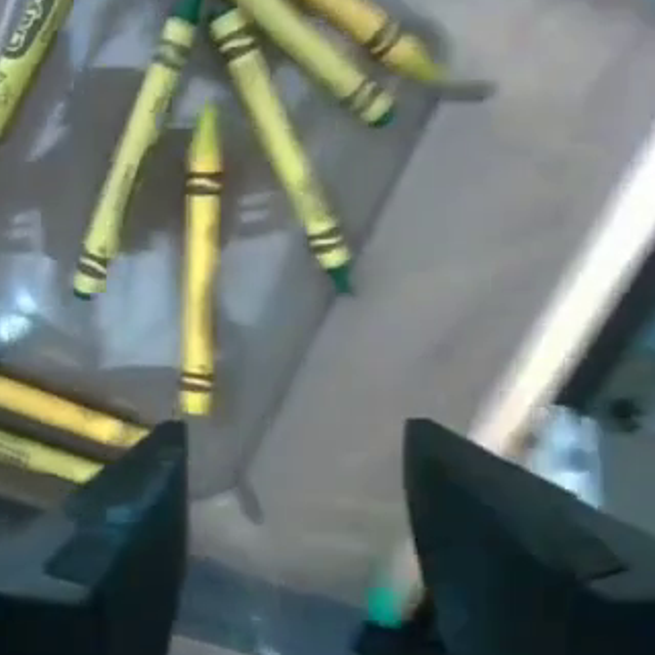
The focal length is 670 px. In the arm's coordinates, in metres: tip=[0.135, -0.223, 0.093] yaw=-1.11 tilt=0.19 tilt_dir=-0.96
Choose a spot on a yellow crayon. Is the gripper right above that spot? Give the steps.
Yellow crayon: pixel (230, 27)
Going straight down, the gripper lands at: (211, 296)
Gap right in the picture ≈ 0.006 m
Gap up in the picture ≈ 0.076 m
Picture right, in the arm's axes = (cos(yaw), sin(yaw)) = (cos(-1.11), sin(-1.11)) = (0.445, -0.896)
Picture up, in the arm's axes = (-sin(yaw), cos(yaw)) = (0.896, 0.445)
Move = gap right × picture right + gap up × picture up = 0.006 × (0.445, -0.896) + 0.076 × (0.896, 0.445) = (0.071, 0.028) m
Target = tip + move = (0.135, -0.223) + (0.071, 0.028) = (0.206, -0.195) m
Distance to move = √(0.071² + 0.028²) = 0.076 m
Lined up (within 0.02 m)? 0.076 ≥ 0.02, so no
